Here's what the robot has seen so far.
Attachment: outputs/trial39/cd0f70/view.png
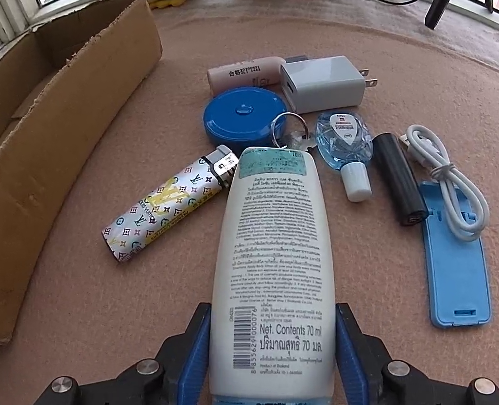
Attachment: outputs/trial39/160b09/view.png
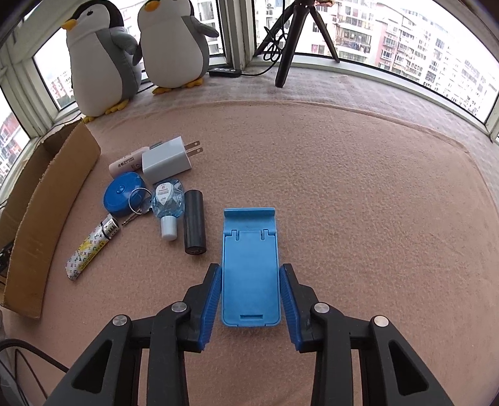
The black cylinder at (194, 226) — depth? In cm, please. 14.5
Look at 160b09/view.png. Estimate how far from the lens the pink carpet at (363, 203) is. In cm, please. 16.3
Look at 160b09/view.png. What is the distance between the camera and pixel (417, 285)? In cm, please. 11.5
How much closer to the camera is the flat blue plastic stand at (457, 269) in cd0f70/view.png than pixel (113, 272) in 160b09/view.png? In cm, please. 2.2
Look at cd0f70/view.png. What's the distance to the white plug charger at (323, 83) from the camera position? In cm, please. 17.0
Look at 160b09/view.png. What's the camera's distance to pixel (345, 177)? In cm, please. 18.0
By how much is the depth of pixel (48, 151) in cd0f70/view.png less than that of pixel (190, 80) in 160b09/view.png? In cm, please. 17.6
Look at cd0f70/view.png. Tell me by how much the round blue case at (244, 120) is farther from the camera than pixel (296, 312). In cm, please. 7.4
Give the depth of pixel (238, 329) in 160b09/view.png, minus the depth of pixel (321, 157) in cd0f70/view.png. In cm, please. -5.0
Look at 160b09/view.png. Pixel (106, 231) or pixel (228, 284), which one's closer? pixel (228, 284)
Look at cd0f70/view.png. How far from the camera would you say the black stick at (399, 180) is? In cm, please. 13.8
